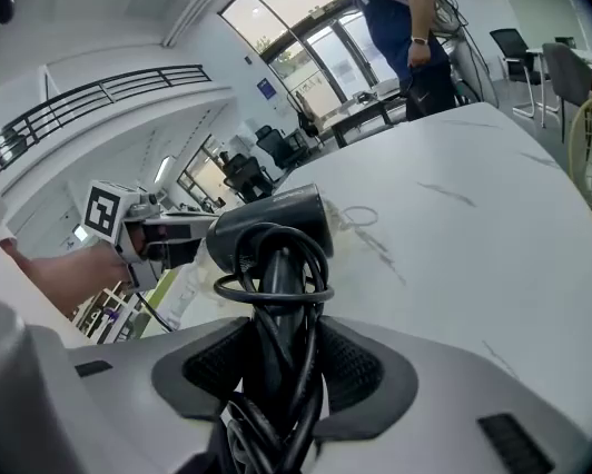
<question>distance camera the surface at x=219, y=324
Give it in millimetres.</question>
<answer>around 81 mm</answer>
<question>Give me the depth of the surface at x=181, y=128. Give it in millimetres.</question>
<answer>around 3198 mm</answer>
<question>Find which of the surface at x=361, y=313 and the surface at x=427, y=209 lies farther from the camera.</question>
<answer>the surface at x=427, y=209</answer>
